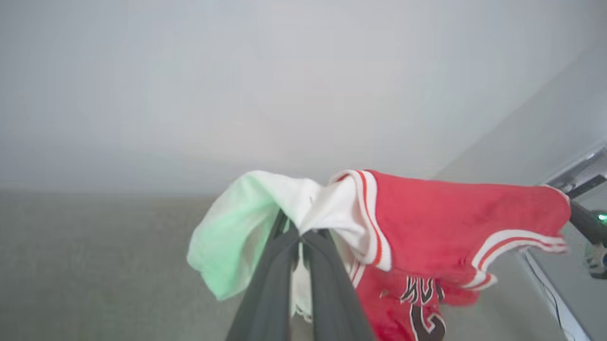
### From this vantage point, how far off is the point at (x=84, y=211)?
Looks like 0.229 metres.

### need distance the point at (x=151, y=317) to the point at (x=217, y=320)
About 0.057 metres apart.

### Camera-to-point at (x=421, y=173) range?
I'd estimate 0.575 metres.

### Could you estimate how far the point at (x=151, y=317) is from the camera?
Roughly 0.195 metres.

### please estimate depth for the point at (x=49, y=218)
Its depth is about 0.211 metres.

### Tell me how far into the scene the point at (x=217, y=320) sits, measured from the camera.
Roughly 0.213 metres from the viewpoint.

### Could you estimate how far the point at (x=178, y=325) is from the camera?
Approximately 0.198 metres.

